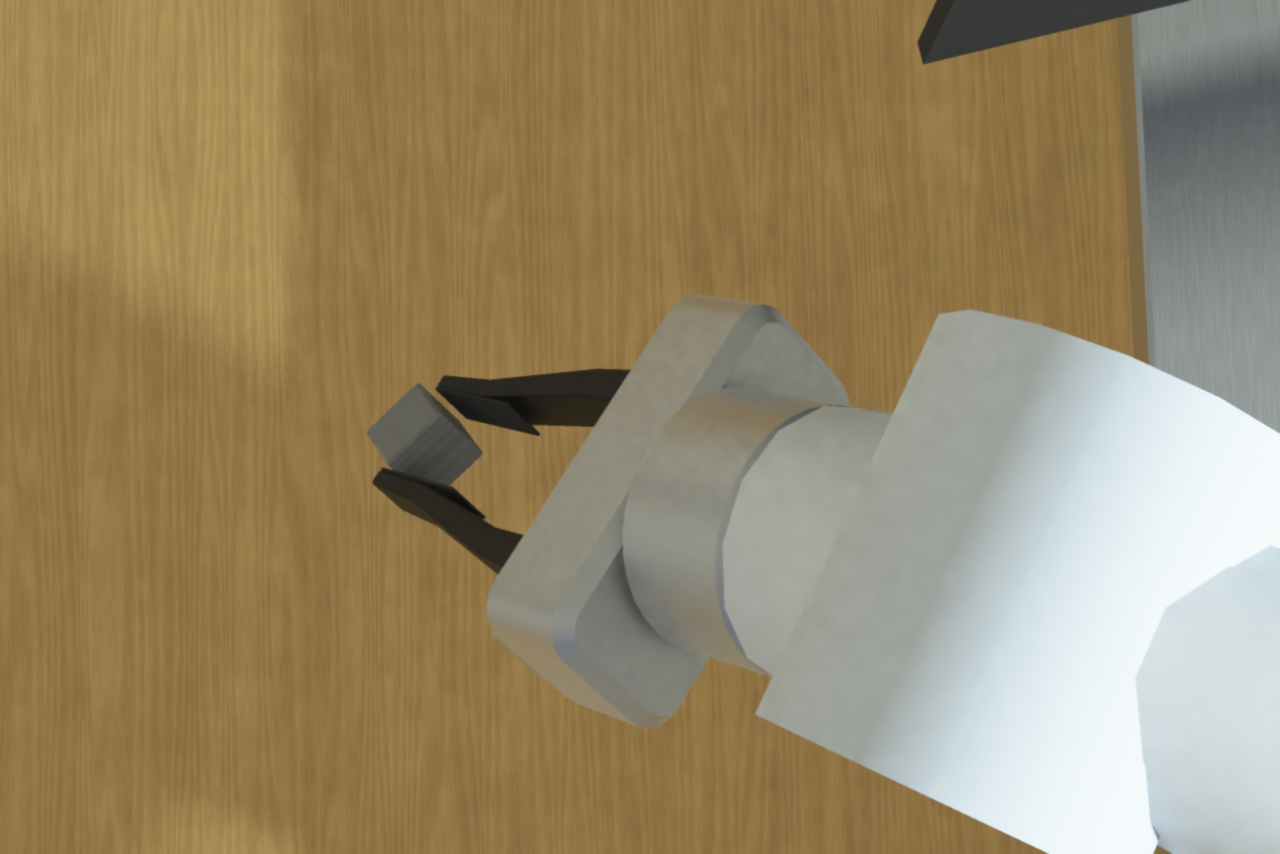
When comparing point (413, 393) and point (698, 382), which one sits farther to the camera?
point (413, 393)

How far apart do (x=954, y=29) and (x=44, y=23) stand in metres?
0.98

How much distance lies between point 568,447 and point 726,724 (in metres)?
0.21

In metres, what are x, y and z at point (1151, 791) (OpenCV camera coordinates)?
(0.114, 0.081, 0.497)

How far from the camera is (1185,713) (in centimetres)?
48.6

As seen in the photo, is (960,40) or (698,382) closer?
(698,382)

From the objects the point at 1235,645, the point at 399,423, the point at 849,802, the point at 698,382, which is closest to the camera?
the point at 1235,645

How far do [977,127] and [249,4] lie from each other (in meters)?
0.51

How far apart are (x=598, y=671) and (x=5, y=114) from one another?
3.511 ft

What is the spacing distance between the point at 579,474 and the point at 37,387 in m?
0.98

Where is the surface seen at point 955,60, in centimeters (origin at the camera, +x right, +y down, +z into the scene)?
(21.8, -25.3, 154.5)

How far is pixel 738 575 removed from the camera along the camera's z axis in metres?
0.56

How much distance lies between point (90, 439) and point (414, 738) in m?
0.30

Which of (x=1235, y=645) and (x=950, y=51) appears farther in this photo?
(x=950, y=51)

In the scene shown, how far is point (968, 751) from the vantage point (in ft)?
1.59

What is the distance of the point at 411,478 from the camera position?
2.306 ft

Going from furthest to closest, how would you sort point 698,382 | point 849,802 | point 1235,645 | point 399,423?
1. point 849,802
2. point 399,423
3. point 698,382
4. point 1235,645

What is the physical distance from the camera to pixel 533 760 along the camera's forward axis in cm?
149.7

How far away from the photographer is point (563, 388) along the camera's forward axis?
2.236ft

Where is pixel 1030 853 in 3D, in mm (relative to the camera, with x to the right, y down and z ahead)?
(261, 285, 1492)

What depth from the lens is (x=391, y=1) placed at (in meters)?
1.55

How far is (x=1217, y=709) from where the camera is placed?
48.4cm

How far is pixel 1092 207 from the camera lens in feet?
5.04
